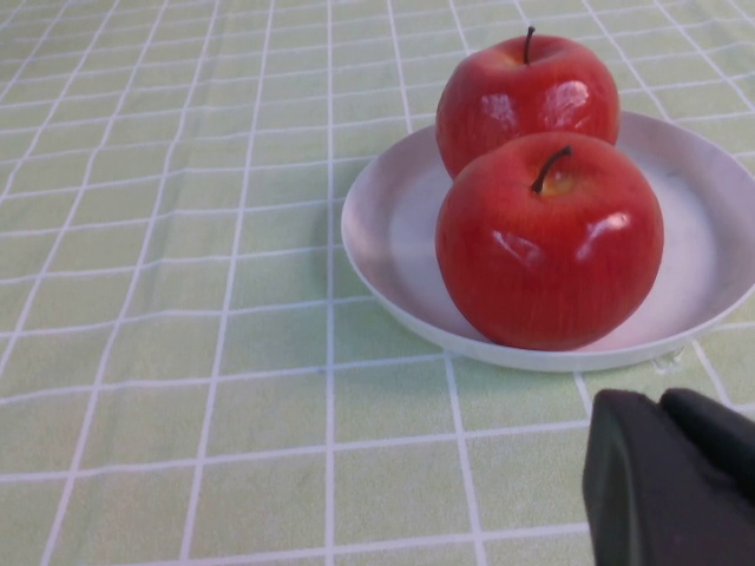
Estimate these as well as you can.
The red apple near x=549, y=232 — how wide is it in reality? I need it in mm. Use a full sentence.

The width of the red apple near x=549, y=232 is 78 mm.

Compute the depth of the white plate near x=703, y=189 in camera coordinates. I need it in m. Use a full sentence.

The white plate near x=703, y=189 sits 0.334 m from the camera.

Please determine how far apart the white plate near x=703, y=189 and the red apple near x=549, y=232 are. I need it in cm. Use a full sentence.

The Euclidean distance from the white plate near x=703, y=189 to the red apple near x=549, y=232 measures 14.4 cm.

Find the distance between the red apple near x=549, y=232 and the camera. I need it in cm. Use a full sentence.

Looking through the camera, the red apple near x=549, y=232 is about 23.2 cm away.

